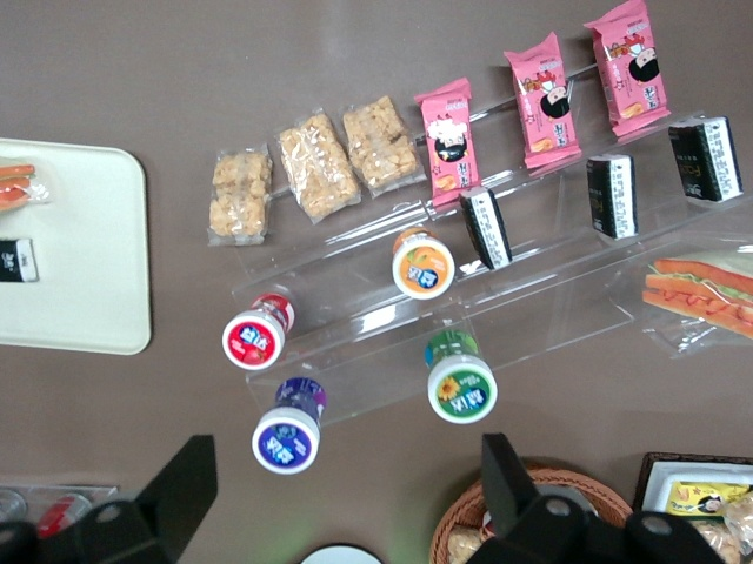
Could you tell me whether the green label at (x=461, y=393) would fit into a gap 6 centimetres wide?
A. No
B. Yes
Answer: B
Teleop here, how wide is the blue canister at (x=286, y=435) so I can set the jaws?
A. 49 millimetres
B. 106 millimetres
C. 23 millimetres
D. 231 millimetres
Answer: A
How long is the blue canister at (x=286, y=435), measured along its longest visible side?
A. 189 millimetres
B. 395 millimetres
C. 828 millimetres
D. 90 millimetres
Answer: D
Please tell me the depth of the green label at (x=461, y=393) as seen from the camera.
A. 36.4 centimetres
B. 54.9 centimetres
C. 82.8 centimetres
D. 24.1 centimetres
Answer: A
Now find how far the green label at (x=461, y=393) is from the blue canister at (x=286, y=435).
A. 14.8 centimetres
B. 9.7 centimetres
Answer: A
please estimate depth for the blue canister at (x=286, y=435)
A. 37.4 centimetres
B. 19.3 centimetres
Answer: A
